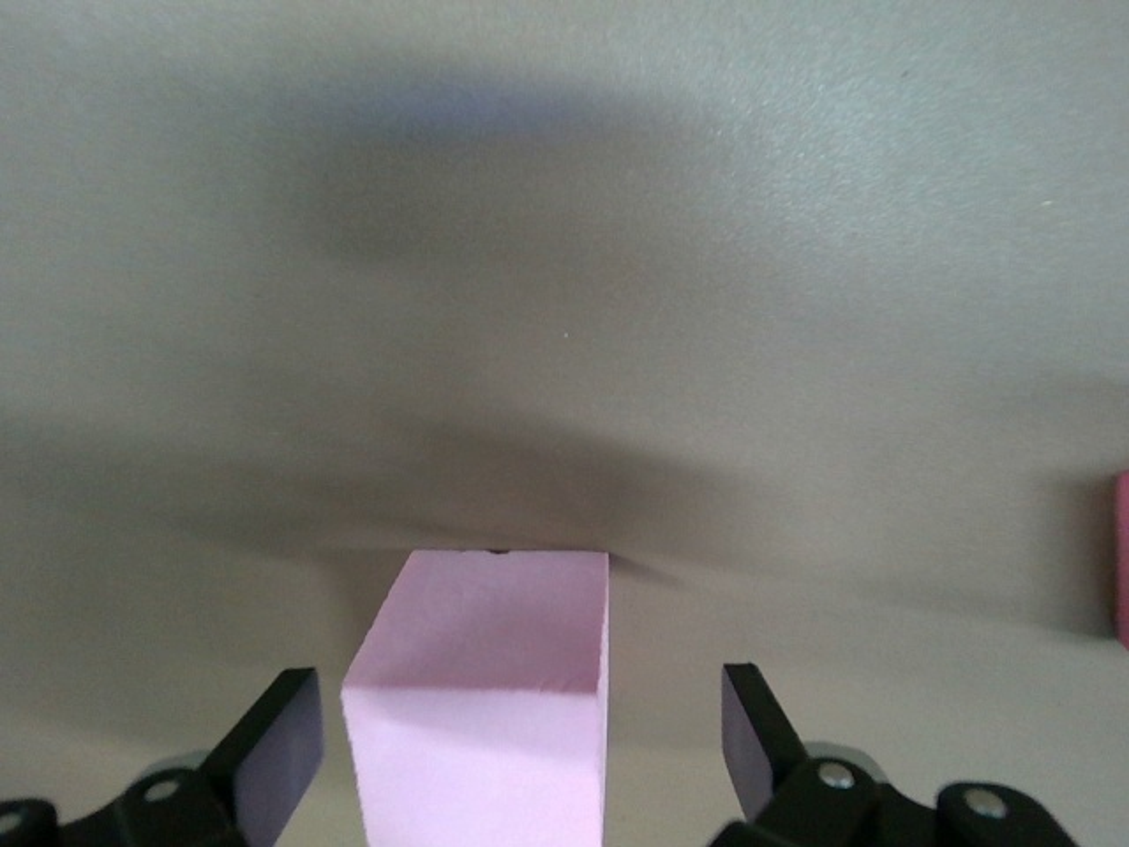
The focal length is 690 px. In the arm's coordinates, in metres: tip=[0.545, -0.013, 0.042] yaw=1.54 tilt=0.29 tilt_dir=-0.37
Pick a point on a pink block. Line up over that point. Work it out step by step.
Pink block: pixel (480, 697)
Spot straight below the gripper: (524, 674)
Gap right in the image ~ -0.009 m
Gap up in the image ~ 0.003 m
Image right, in the arm's axes = (cos(yaw), sin(yaw)) = (cos(1.54), sin(1.54)) = (0.031, 1.000)
Image up, in the arm's axes = (-sin(yaw), cos(yaw)) = (-1.000, 0.031)
Move = gap right * image right + gap up * image up = -0.009 * (0.031, 1.000) + 0.003 * (-1.000, 0.031) = (-0.003, -0.009) m
New position = tip + move = (0.545, -0.013) + (-0.003, -0.009) = (0.542, -0.022) m
Length of the move = sqrt((-0.003)**2 + (-0.009)**2) = 0.009 m
Already lined up (within 0.02 m)? 0.009 < 0.02, so yes
